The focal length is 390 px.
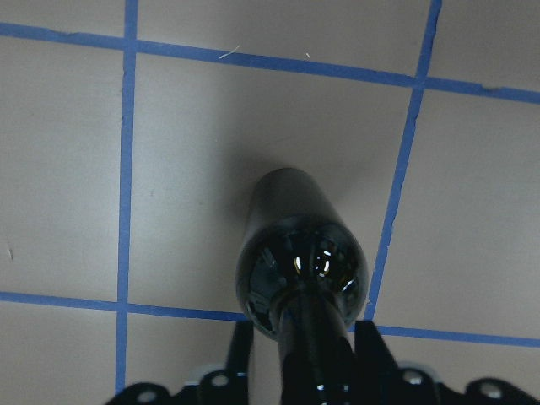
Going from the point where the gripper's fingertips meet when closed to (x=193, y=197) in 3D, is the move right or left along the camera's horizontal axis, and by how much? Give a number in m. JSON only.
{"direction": "left", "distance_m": 0.084}

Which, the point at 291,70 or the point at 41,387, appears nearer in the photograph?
the point at 291,70

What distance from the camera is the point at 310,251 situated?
18.6cm

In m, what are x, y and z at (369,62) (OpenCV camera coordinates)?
(0.079, -0.116, 0.324)

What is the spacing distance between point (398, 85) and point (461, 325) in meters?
0.248

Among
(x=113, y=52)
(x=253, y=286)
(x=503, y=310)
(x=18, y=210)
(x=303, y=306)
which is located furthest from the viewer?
(x=503, y=310)

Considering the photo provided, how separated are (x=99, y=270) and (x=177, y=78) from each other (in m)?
0.193

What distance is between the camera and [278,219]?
0.204 m

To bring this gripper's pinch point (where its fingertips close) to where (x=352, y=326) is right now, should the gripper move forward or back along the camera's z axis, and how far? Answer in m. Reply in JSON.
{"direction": "forward", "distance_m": 0.181}

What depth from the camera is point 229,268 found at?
0.372 meters

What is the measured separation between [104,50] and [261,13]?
0.431 feet

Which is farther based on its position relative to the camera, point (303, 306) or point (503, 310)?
point (503, 310)

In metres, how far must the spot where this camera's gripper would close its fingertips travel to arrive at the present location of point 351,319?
0.043

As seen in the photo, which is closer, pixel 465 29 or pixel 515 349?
pixel 465 29

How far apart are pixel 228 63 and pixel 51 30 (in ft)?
0.471

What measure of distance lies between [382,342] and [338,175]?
0.226 metres

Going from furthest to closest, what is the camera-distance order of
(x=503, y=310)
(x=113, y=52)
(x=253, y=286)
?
1. (x=503, y=310)
2. (x=113, y=52)
3. (x=253, y=286)

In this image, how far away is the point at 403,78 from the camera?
0.328 meters

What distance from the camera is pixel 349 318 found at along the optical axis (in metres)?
0.192

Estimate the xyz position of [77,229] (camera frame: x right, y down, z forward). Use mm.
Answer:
(-180, 25, 357)

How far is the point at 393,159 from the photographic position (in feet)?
1.138

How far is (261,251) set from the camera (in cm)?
19.2

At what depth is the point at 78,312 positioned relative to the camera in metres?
0.380

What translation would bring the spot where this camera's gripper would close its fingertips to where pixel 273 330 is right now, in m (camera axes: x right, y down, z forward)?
(-0.012, 0.003, 0.025)

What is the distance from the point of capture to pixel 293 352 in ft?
0.442

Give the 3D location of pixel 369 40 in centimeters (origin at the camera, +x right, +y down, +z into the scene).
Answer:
(7.9, -13.2, 32.0)

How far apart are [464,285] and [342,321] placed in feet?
0.916
